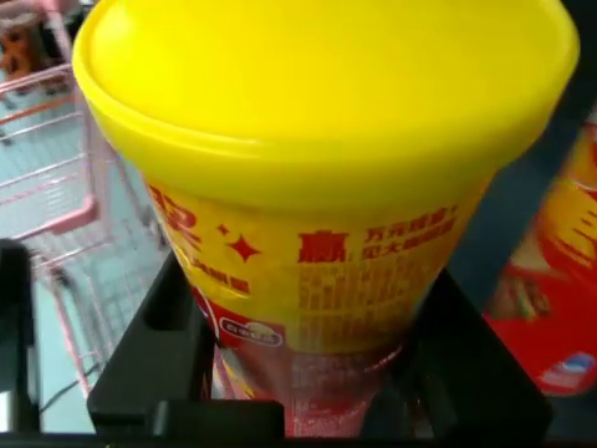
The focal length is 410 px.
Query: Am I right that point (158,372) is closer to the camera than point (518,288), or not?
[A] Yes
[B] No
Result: A
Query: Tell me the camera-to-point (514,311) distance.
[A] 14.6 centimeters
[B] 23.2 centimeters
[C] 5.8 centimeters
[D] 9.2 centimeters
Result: B
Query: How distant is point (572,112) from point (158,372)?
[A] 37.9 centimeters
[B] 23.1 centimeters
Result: A
